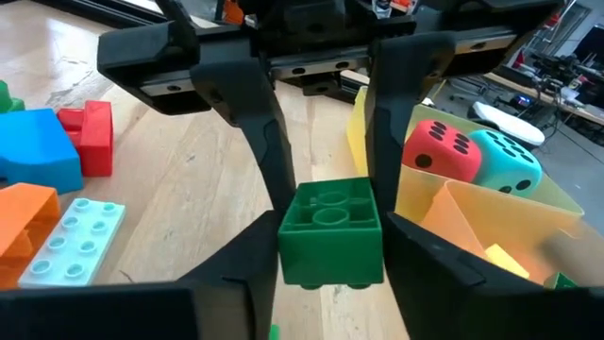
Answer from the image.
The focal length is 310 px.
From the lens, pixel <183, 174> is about 27.3 cm away.
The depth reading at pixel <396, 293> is 9.3 cm.
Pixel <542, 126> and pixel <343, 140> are 256.8 cm apart.
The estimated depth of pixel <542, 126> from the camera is 228.7 cm.
